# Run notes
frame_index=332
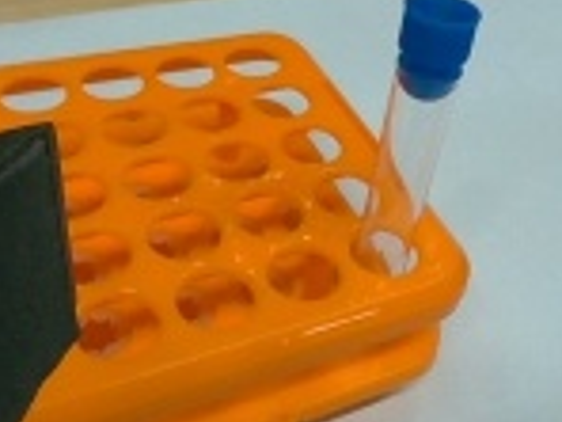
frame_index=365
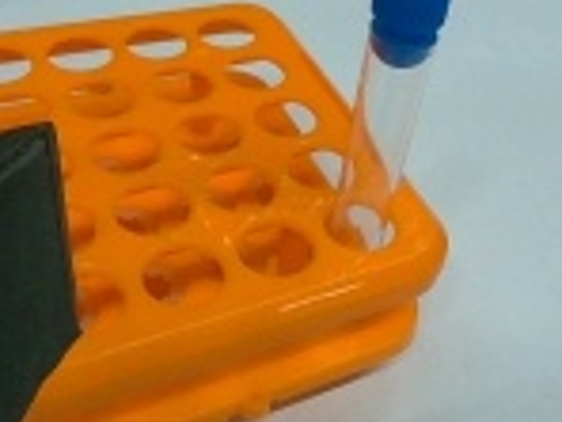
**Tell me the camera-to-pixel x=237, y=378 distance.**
about 20.1cm

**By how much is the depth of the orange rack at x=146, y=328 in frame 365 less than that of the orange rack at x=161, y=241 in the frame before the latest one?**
3.6cm

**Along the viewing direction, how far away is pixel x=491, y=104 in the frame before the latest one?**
about 34.8cm

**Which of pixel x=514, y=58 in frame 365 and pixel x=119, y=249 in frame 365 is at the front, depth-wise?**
pixel x=119, y=249 in frame 365

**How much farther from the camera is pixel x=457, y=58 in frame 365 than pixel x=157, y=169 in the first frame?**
12.0cm

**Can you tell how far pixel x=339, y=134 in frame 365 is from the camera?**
about 23.0cm

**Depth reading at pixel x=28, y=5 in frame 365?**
about 34.6cm

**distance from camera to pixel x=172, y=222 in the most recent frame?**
about 20.4cm

